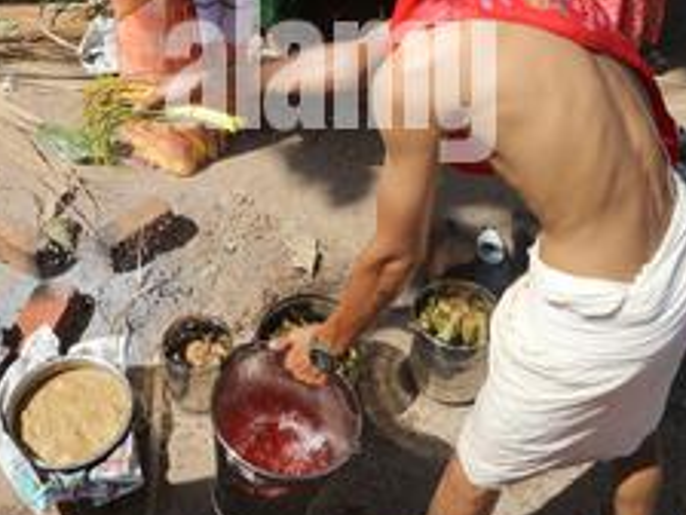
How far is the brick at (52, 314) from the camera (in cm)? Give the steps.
Edges: (15, 317), (90, 317)
Real size ≈ 27.6 cm
Size in pixels = 90 - 15 = 75 px
Focal length ≈ 1010 px
Distance from the camera = focal length · real size / size in pixels = 1010 · 27.6 / 75 = 371.7 cm
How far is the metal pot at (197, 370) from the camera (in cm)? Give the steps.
Edges: (197, 315), (197, 413)
Real size ≈ 34.3 cm
Size in pixels = 413 - 315 = 98 px
Distance from the camera = focal length · real size / size in pixels = 1010 · 34.3 / 98 = 353.5 cm
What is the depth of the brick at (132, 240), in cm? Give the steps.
Edges: (102, 256), (172, 208)
Real size ≈ 34.1 cm
Size in pixels = √((172 - 102)² + (256 - 208)²) = 85 px
Distance from the camera = focal length · real size / size in pixels = 1010 · 34.1 / 85 = 405.2 cm
